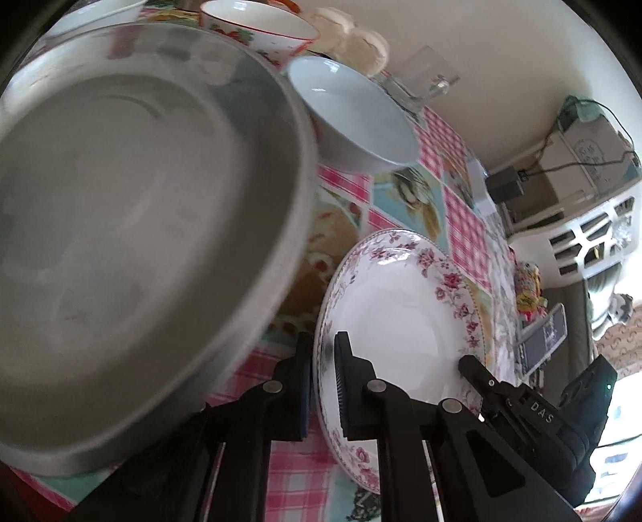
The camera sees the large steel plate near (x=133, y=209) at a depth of 8.4 cm.
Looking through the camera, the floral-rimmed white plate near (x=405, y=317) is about 17.2 cm away.
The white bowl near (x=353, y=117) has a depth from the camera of 17.3 cm.
